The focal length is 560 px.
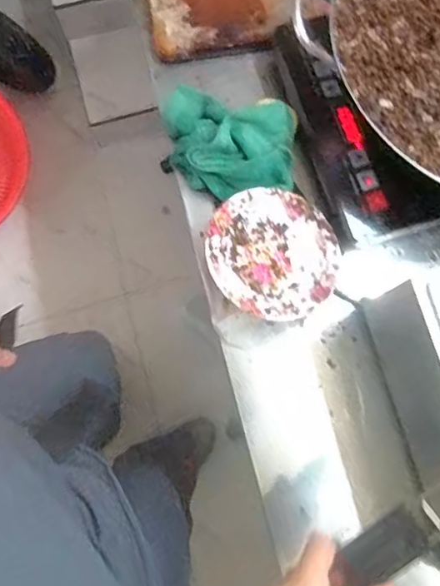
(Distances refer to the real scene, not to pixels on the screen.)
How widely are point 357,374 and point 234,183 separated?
0.247 meters

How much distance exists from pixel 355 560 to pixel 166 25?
0.597 metres

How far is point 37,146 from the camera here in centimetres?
130.9

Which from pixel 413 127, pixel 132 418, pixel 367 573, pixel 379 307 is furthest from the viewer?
pixel 132 418

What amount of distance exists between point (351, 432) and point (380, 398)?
0.047 meters

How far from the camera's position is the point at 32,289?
1342 mm

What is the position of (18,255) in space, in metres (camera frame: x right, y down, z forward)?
(-0.476, -0.095, 1.343)

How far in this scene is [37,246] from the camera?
1.350 metres

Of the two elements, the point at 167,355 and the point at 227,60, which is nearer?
the point at 227,60

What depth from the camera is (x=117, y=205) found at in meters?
1.349

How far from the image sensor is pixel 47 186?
1338 mm

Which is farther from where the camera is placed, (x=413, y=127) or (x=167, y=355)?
(x=167, y=355)

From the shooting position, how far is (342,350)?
63.5 centimetres

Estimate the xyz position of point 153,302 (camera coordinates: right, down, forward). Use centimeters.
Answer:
(-15.5, 1.4, 134.2)

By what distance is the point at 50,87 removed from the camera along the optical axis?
4.152ft

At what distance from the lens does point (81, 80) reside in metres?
1.261

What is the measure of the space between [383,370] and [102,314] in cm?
86.0

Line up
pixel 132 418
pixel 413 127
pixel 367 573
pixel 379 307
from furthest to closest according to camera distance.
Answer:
pixel 132 418, pixel 379 307, pixel 413 127, pixel 367 573

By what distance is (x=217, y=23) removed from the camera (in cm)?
66.1

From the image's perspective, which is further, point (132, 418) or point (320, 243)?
point (132, 418)

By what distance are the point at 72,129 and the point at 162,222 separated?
310 millimetres

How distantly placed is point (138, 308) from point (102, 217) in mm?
235

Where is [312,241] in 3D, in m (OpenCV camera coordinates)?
(0.105, -0.060, 0.632)
